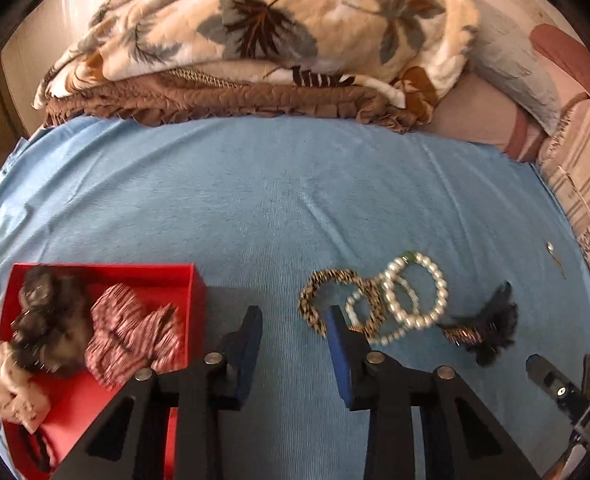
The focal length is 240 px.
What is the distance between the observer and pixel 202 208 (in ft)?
0.669

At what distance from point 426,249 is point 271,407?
189 millimetres

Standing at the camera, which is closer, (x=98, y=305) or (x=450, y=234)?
(x=98, y=305)

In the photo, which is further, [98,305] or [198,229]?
[198,229]

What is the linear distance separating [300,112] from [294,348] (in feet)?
0.996

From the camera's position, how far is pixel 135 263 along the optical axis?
16.9cm

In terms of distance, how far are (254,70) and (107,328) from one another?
315mm

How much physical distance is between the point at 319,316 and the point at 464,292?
0.482 feet

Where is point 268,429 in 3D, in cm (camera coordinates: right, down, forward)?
(-1.7, 12.2, 11.7)

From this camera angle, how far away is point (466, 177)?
276mm

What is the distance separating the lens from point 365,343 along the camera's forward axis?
8.5cm

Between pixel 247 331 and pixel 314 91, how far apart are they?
30.8 centimetres

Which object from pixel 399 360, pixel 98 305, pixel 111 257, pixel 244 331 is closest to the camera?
pixel 244 331

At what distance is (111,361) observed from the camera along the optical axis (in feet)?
0.327

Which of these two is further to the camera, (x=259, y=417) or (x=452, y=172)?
(x=452, y=172)

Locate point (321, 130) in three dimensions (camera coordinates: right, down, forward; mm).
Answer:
(35, -145, 290)

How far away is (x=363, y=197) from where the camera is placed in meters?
0.227

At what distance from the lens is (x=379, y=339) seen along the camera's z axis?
156 mm

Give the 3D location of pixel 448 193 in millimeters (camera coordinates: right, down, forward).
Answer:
(192, -61, 249)

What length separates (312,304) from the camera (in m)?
0.162

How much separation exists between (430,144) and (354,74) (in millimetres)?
160

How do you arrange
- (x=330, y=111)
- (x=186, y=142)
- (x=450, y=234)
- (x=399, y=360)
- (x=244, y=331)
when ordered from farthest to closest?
(x=330, y=111) > (x=186, y=142) > (x=450, y=234) > (x=399, y=360) > (x=244, y=331)

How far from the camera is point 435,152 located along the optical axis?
0.300 m
